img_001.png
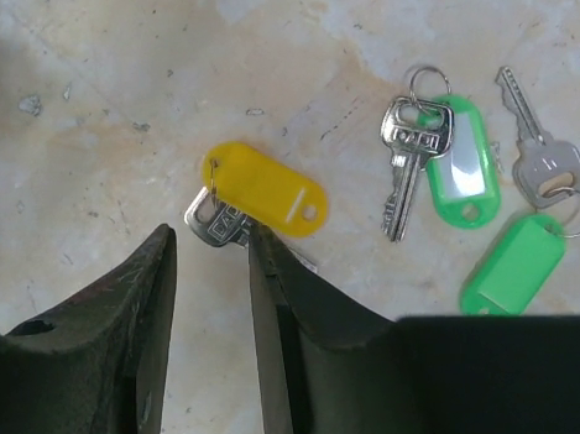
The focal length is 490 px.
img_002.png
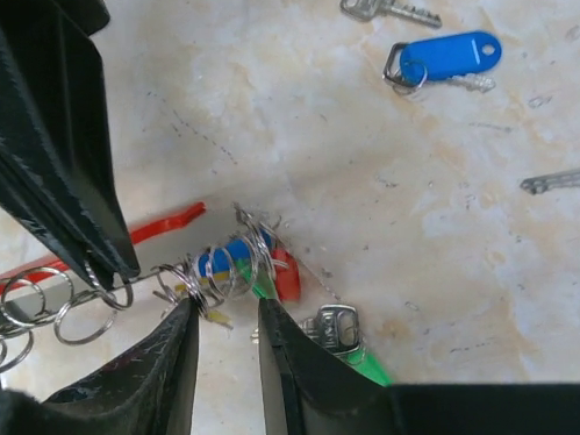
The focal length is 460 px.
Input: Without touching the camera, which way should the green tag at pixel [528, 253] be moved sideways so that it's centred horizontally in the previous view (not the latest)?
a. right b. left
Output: b. left
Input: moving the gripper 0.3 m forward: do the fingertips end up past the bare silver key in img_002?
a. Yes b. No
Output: a. Yes
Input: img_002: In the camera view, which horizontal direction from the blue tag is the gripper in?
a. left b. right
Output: a. left
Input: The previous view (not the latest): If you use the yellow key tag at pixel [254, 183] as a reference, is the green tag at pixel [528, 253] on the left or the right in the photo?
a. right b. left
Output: a. right
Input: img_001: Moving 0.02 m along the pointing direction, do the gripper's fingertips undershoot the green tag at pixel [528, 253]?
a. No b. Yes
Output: a. No
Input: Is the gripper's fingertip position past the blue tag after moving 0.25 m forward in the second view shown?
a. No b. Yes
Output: b. Yes
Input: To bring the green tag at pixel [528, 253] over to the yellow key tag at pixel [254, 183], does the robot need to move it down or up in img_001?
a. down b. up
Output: b. up
